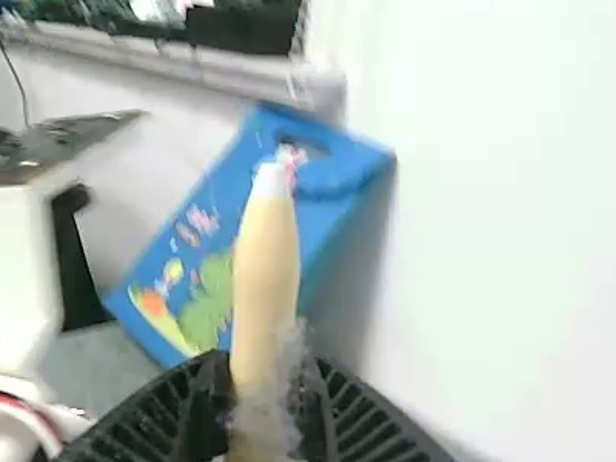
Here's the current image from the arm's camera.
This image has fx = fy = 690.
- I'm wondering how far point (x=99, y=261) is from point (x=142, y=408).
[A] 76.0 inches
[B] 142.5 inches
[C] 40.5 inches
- C
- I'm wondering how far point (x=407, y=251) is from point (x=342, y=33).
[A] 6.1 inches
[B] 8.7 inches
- B
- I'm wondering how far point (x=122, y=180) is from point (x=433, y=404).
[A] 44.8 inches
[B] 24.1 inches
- B
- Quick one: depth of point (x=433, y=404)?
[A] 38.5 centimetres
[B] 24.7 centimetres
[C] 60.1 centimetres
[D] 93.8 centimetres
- C
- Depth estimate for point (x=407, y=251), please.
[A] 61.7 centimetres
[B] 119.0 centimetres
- A
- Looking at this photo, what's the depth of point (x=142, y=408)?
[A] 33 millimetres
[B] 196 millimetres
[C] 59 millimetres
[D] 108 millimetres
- D
